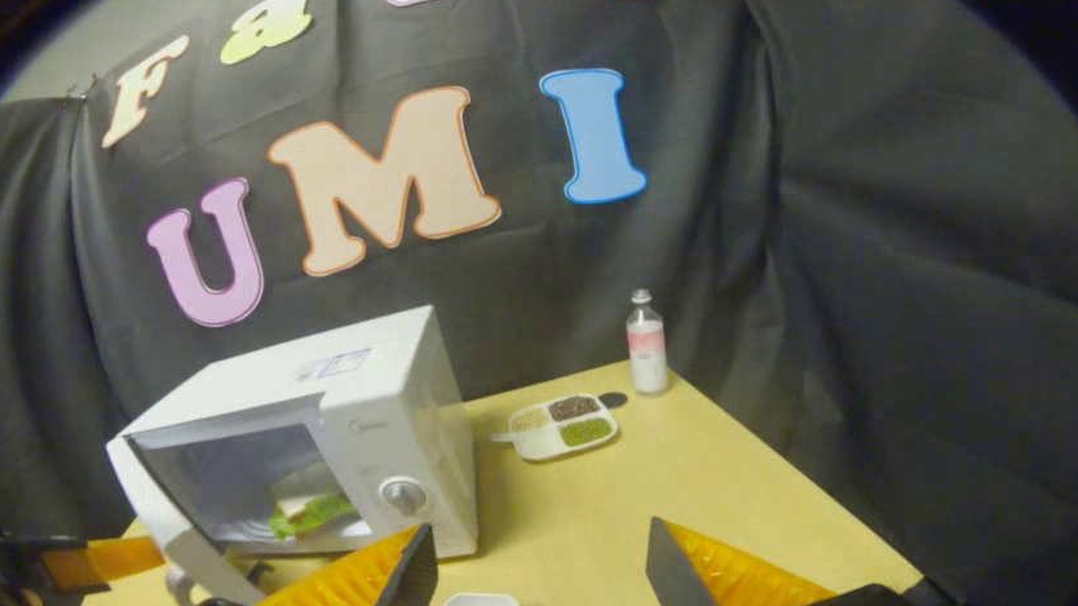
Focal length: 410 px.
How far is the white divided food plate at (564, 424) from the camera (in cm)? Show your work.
Physical size ≈ 16.4 cm
Edges: (509, 441), (608, 413)
Size in pixels = sqrt((608 - 509)^2 + (441 - 413)^2) = 103 px
Depth = focal length * physical size / size in pixels = 410 * 16.4 / 103 = 65.3 cm
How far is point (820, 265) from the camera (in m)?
0.663
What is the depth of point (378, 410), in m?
0.331
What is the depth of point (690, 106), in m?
0.601
